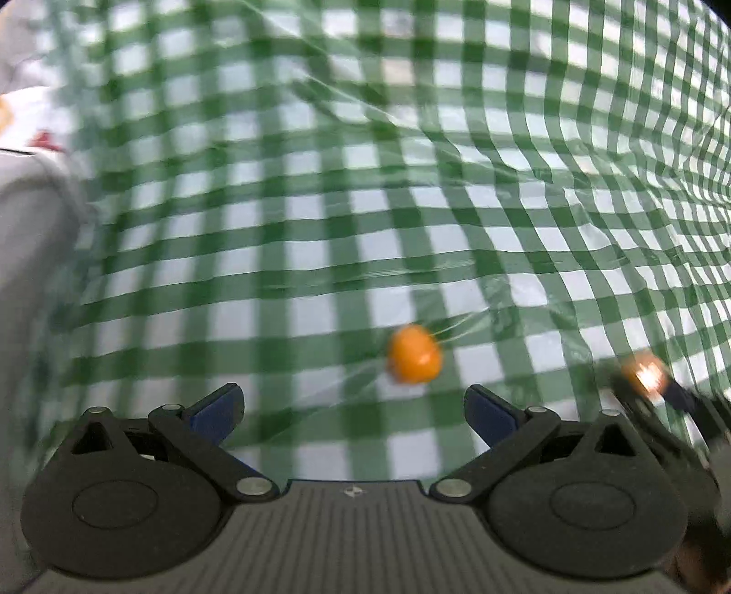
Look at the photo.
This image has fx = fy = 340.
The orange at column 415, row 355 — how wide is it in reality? 1.4 inches
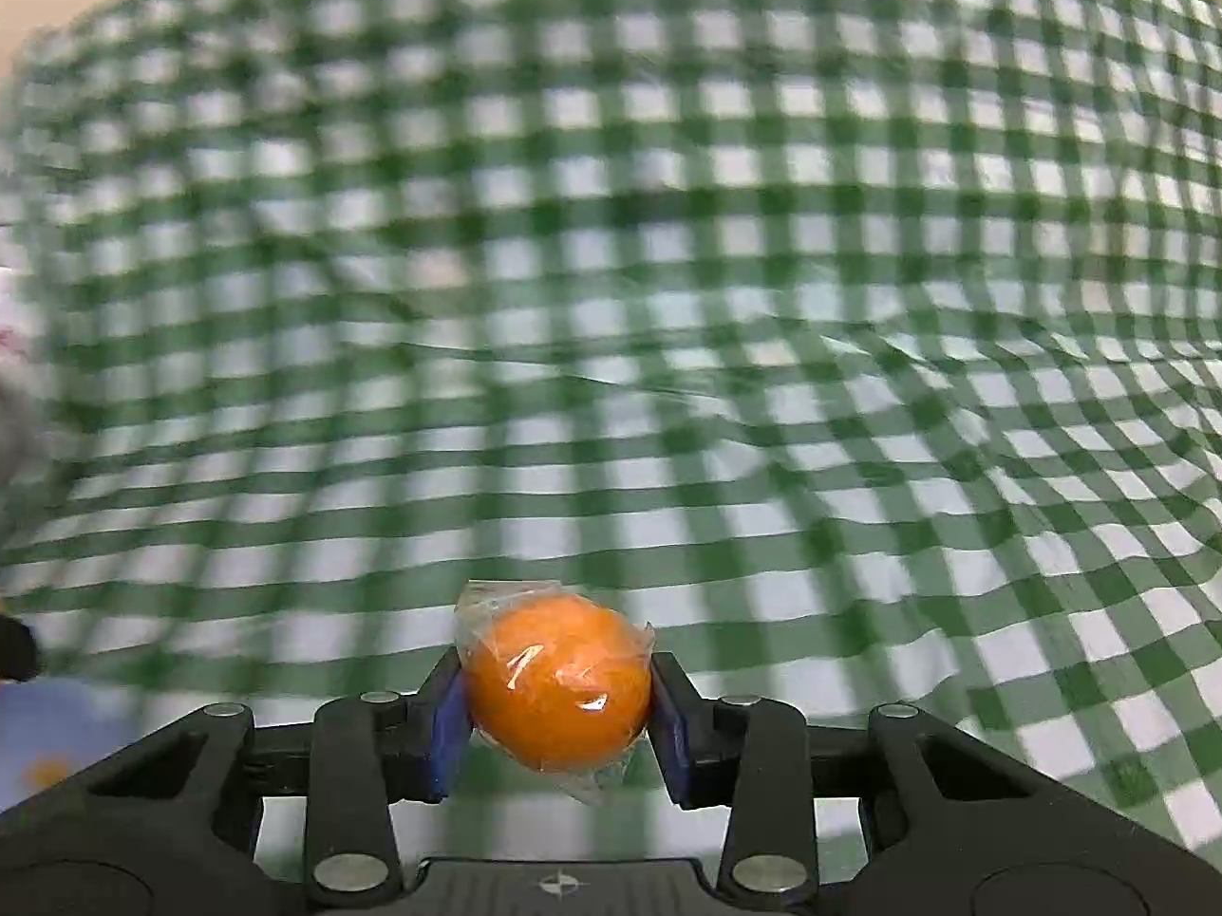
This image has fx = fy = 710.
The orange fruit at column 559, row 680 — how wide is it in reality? 1.3 inches
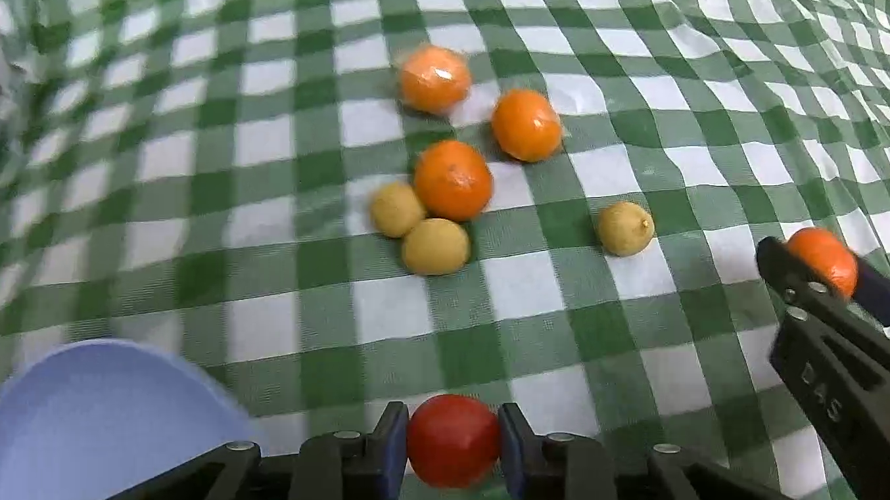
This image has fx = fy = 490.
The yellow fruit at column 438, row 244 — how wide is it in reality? 1.2 inches
